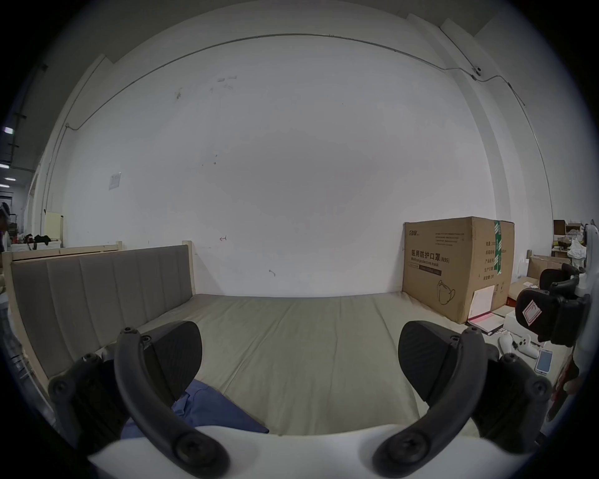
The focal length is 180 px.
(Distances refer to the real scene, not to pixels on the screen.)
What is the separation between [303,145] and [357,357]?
3.995 ft

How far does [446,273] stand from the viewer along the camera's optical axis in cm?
68.6

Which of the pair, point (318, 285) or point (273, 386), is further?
point (318, 285)

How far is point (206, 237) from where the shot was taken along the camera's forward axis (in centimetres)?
111.3

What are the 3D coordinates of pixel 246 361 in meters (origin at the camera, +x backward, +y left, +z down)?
(-0.464, 0.169, 0.387)

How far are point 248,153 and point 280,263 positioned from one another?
0.781 meters

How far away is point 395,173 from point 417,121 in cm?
64.2

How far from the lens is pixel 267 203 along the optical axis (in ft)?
3.651

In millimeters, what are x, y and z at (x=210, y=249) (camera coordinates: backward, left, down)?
(-1115, 610, 59)

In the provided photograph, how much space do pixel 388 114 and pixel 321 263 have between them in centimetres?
131.3

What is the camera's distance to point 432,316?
66.9cm

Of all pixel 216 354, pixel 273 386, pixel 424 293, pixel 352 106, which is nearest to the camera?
pixel 273 386

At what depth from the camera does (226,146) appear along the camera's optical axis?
1096mm

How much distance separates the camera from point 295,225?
111.9cm

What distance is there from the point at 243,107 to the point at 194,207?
86.3 centimetres

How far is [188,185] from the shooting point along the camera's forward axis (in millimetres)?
1099

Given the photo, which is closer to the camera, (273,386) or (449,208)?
(273,386)

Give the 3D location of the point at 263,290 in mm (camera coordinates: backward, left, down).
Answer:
(-1127, 238, 333)

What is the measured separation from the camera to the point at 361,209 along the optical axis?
1.120 metres

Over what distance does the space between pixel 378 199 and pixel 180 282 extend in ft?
4.612

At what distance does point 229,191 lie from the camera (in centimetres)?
110.7

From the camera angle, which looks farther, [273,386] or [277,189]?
[277,189]

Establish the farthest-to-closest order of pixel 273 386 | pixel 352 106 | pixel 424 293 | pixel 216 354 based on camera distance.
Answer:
1. pixel 352 106
2. pixel 424 293
3. pixel 216 354
4. pixel 273 386
